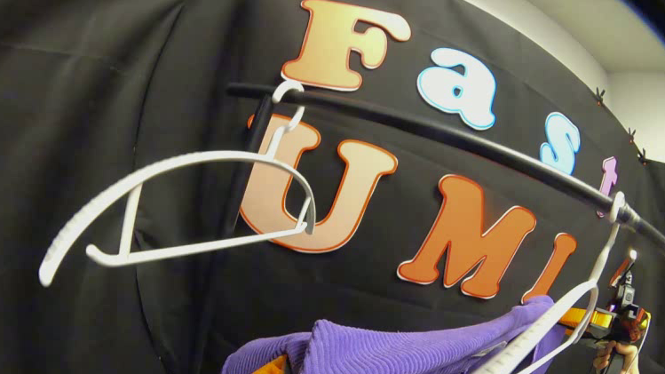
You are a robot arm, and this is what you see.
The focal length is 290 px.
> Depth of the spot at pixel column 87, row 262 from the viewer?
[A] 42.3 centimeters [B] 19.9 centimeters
[A]
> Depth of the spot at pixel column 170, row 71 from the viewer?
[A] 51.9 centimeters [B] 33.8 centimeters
[A]
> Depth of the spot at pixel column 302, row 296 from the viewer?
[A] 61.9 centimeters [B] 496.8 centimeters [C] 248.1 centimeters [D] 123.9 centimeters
[A]
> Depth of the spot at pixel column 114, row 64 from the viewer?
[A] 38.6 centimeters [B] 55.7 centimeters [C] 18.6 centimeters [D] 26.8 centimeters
[A]
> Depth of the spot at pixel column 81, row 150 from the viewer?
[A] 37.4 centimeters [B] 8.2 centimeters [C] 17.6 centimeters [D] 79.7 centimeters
[A]
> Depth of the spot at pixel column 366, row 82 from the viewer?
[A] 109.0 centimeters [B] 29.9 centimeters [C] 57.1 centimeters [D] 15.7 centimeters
[C]
